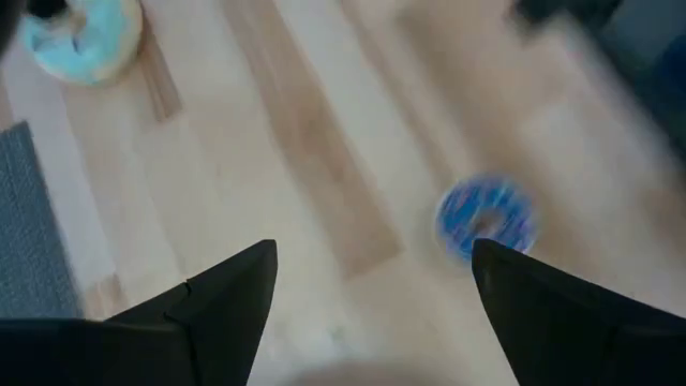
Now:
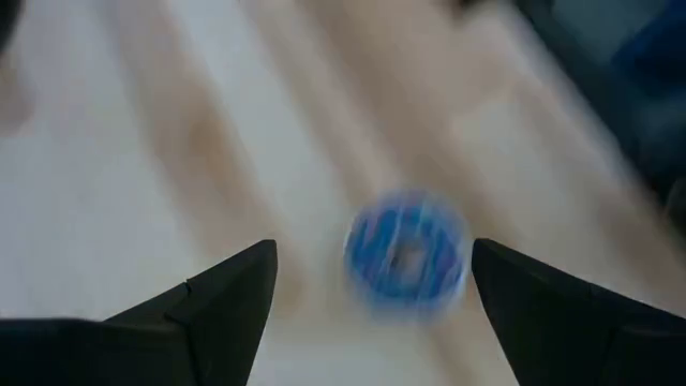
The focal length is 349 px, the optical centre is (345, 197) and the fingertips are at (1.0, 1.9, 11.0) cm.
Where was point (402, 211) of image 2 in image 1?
[485, 189]
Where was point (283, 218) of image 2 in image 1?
[385, 193]
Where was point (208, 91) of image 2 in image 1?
[319, 91]
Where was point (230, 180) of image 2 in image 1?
[341, 164]
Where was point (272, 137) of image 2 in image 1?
[375, 131]
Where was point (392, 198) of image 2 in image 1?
[473, 180]
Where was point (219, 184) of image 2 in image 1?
[332, 168]
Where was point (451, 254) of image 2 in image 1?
[521, 227]
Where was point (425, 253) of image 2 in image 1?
[502, 223]
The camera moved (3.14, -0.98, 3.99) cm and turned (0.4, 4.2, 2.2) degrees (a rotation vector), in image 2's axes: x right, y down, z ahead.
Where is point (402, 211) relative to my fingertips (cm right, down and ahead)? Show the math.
In image 1: (485, 189)
Lens distortion: small
Without the rotation = (485, 189) rotated by (-0.4, -4.2, -2.2) degrees = (456, 187)
Parallax in x = 456 - 402 = 54 px
Pixels from centre = 456 - 345 = 111 px
Depth = (focal length * move right - pixels from centre * move ahead) / parallax = (349 * 3.14 - 111 * 3.99) / 54 = (1095.86 - 442.89) / 54 = 652.97 / 54 = 12.1 cm
Right of the camera = (x - centre x) * depth / focal length = (402 - 345) * 12.1 / 349 = 2.0 cm
Down from the camera = (y - centre y) * depth / focal length = (211 - 197) * 12.1 / 349 = 0.5 cm
From the fingertips = (right, down, depth) - fingertips = (2.0, 0.5, 12.1) - (1.0, 1.9, 11.0) = (1.0, -1.4, 1.1) cm
Between the fingers? no
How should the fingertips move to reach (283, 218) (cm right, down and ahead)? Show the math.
In image 1: (385, 193)
Lens distortion: small
Without the rotation = (385, 193) rotated by (-0.4, -4.2, -2.2) degrees = (359, 194)
Parallax in x = 359 - 283 = 76 px
Pixels from centre = 359 - 345 = 14 px
Depth = (focal length * move right - pixels from centre * move ahead) / parallax = (349 * 3.14 - 14 * 3.99) / 76 = (1095.86 - 55.86) / 76 = 1040 / 76 = 13.7 cm
Right of the camera = (x - centre x) * depth / focal length = (283 - 345) * 13.7 / 349 = -2.4 cm
Down from the camera = (y - centre y) * depth / focal length = (218 - 197) * 13.7 / 349 = 0.8 cm
From the fingertips = (right, down, depth) - fingertips = (-2.4, 0.8, 13.7) - (1.0, 1.9, 11.0) = (-3.4, -1.1, 2.7) cm
Between the fingers? no
